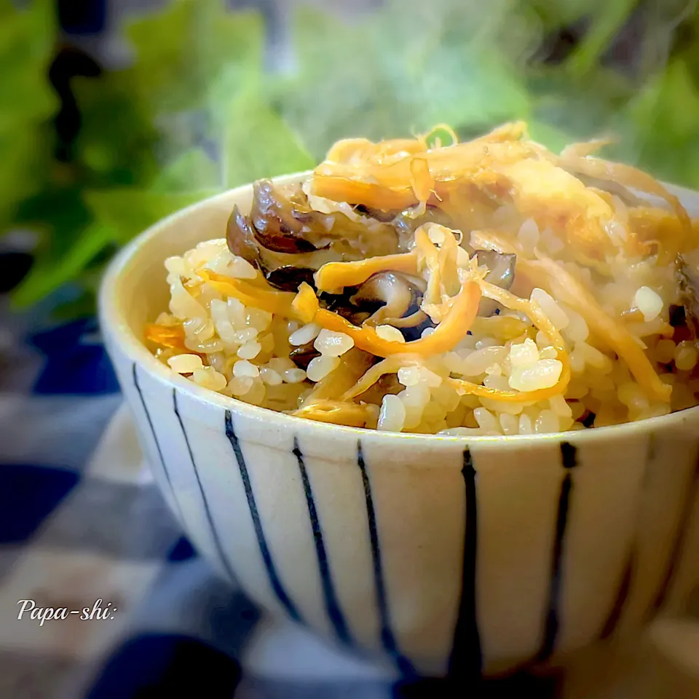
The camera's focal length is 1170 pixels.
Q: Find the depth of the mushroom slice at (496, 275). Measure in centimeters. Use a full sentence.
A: The estimated depth of the mushroom slice at (496, 275) from the camera is 20.1 centimeters.
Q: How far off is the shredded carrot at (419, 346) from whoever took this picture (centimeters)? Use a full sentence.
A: From where the picture was taken, the shredded carrot at (419, 346) is about 19.4 centimeters away.
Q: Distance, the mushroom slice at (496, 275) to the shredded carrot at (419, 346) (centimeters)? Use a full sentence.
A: distance from the mushroom slice at (496, 275) to the shredded carrot at (419, 346) is roughly 2.0 centimeters
